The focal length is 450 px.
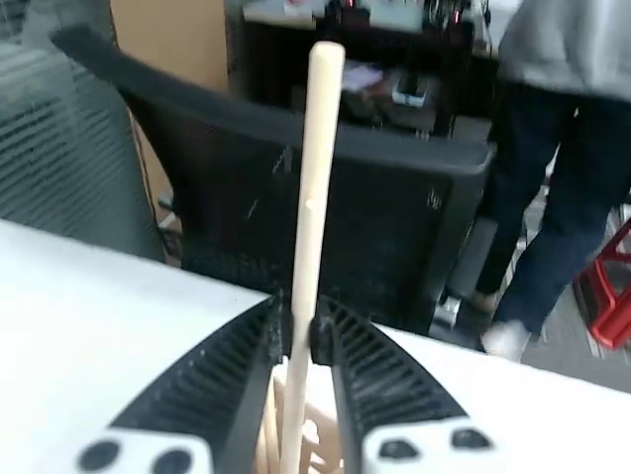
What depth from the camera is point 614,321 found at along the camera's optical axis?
1.262 meters

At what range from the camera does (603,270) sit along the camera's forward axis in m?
1.429

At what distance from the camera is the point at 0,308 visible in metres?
0.411

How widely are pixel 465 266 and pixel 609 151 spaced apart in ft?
1.637

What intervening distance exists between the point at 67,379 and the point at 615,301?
1425 millimetres

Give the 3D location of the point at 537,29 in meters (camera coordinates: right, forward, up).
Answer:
(0.437, 0.872, 0.409)

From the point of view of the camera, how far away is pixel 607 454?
34.9 cm

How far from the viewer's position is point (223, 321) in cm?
42.0

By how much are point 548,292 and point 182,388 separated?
1.224m

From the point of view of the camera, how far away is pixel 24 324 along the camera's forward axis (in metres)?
0.401

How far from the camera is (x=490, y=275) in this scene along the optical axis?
132.6 cm

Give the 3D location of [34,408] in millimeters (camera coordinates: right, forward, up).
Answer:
(-215, 346, -131)

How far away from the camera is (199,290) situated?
44.6 centimetres

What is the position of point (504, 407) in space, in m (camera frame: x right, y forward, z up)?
(0.160, 0.375, -0.144)

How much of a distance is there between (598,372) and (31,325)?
1361mm

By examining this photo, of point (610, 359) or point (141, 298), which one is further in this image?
point (610, 359)

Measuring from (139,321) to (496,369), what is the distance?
1.076 ft

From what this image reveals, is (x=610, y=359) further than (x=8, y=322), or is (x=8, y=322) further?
(x=610, y=359)

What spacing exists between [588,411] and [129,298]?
0.424m

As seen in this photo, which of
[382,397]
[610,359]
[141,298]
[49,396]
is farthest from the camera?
[610,359]

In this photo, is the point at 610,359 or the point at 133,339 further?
the point at 610,359

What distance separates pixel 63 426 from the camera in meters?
0.337

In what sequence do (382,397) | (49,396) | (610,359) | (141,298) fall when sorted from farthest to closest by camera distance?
1. (610,359)
2. (141,298)
3. (49,396)
4. (382,397)
